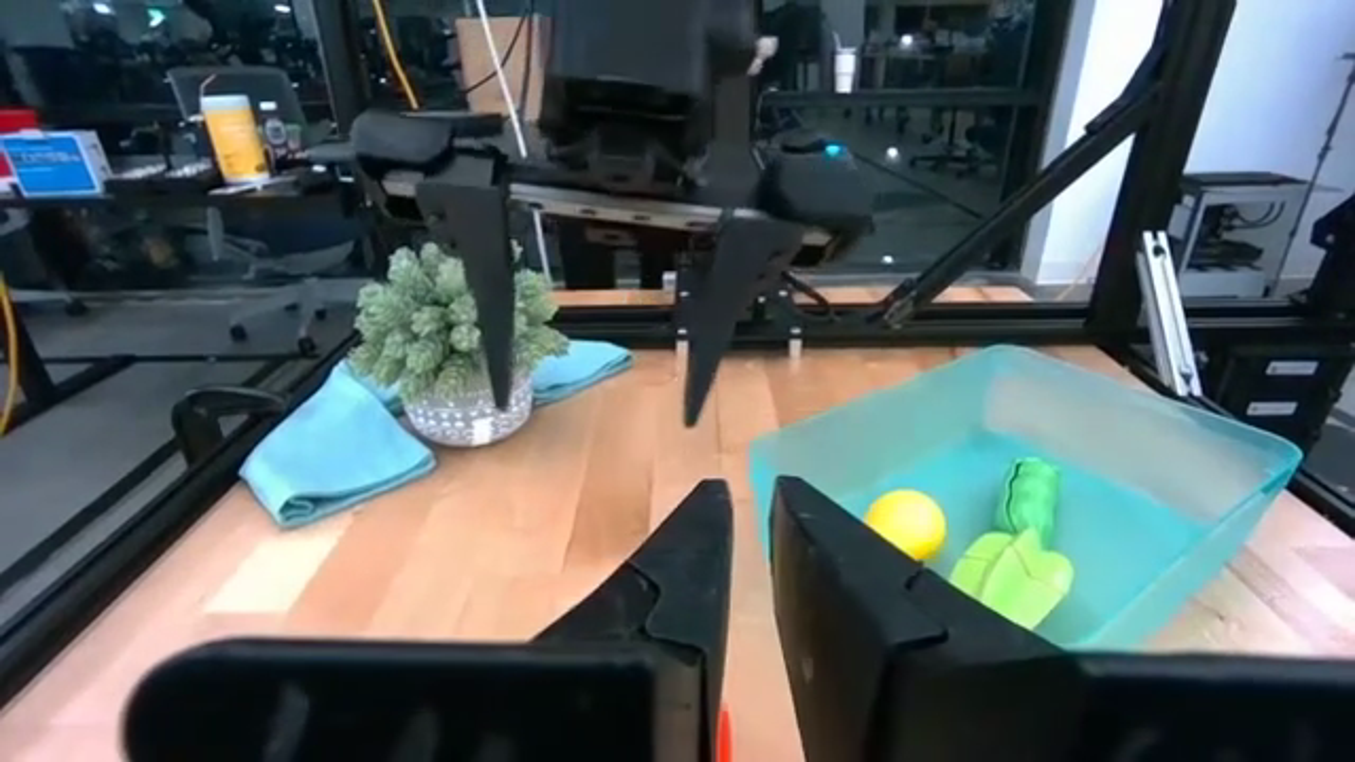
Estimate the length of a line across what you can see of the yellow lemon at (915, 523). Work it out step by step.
True size ≈ 3.8 cm
Edges: (881, 498), (940, 542)
Size in the image = √((940 - 881)² + (542 - 498)²) = 74 px
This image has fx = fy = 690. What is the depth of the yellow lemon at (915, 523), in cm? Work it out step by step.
Depth = focal length · true size / size in the image = 690 · 3.8 / 74 = 35.4 cm
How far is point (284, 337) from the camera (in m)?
2.82
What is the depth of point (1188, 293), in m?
2.96
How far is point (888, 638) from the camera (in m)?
0.06
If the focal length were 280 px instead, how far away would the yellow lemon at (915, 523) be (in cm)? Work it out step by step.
Depth = focal length · true size / size in the image = 280 · 3.8 / 74 = 14.4 cm
